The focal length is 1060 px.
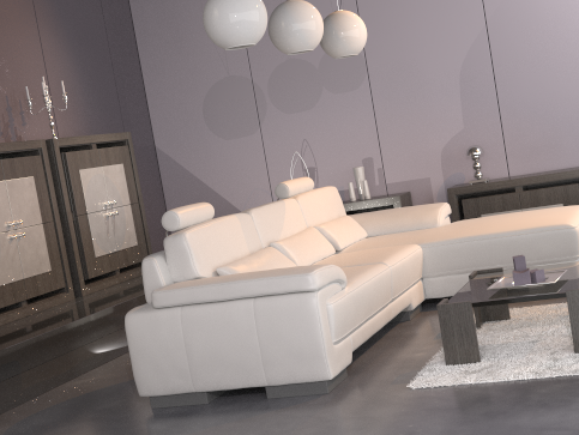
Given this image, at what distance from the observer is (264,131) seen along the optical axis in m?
8.94

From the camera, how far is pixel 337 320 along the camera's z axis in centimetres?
456

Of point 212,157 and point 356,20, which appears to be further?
point 212,157

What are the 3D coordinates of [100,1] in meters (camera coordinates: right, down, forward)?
(-1.55, -1.76, 8.77)

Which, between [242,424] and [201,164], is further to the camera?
[201,164]

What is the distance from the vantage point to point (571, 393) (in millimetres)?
3835

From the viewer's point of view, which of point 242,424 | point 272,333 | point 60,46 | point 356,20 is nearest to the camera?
point 242,424

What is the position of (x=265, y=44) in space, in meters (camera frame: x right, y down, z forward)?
(-0.20, -1.43, 8.84)

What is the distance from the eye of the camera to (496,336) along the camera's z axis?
500 centimetres

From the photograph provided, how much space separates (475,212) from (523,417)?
14.6 feet

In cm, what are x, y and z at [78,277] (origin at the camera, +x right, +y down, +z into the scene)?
(-142, 40, 718)

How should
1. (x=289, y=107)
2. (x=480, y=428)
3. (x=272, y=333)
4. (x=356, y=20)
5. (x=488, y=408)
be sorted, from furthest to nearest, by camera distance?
(x=289, y=107) > (x=356, y=20) > (x=272, y=333) > (x=488, y=408) > (x=480, y=428)

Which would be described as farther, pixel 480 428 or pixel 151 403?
pixel 151 403

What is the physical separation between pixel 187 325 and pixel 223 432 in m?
0.64

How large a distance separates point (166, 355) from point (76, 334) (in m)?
1.42

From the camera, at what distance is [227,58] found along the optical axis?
29.4ft

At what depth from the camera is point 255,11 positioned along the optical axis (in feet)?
16.3

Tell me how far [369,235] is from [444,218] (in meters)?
0.49

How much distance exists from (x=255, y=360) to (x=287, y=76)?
4.63 m

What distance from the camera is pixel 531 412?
12.1 feet

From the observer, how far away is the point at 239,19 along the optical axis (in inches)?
194

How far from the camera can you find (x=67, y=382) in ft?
19.0

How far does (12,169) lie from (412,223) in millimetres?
2521
